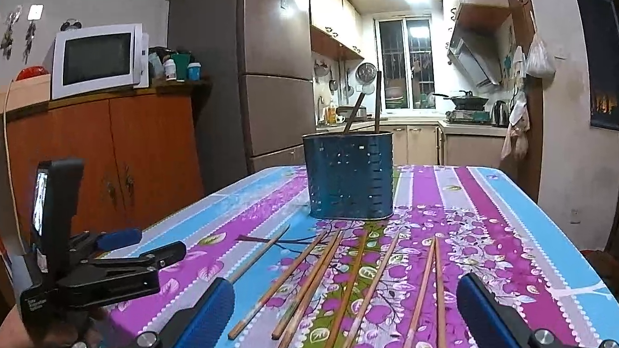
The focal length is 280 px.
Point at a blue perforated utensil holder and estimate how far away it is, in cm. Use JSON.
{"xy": [348, 169], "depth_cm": 44.3}
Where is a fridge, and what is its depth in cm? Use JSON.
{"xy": [241, 21], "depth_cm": 91.4}
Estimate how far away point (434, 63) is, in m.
3.281
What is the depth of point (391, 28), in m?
3.266
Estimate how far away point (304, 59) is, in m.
1.358
